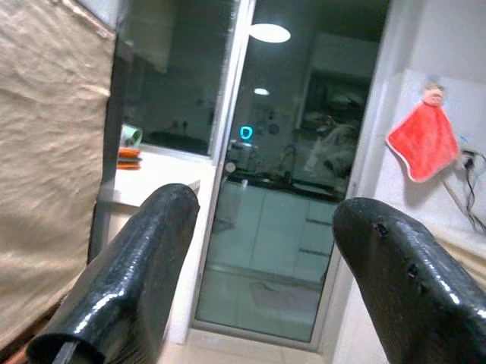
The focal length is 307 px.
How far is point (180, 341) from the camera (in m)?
1.226
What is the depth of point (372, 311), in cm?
7.9
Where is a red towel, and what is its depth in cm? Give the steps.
Position in the image: (421, 139)
Endpoints: (407, 115), (443, 167)
Size in the image = √((443 − 407)² + (167 − 115)²) = 63 px
Actual size ≈ 20.8 cm
Depth = focal length × actual size ÷ size in the image = 307 × 20.8 ÷ 63 = 101.4 cm
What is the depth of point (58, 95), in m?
0.376
